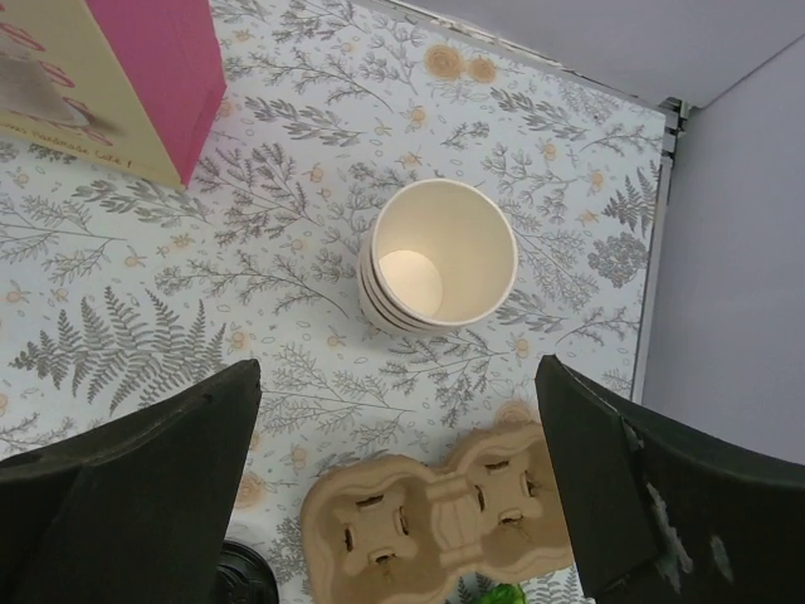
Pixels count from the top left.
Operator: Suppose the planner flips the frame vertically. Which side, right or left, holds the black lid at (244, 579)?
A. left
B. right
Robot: A.
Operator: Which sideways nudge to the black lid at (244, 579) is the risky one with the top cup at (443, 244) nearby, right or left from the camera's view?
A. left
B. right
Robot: B.
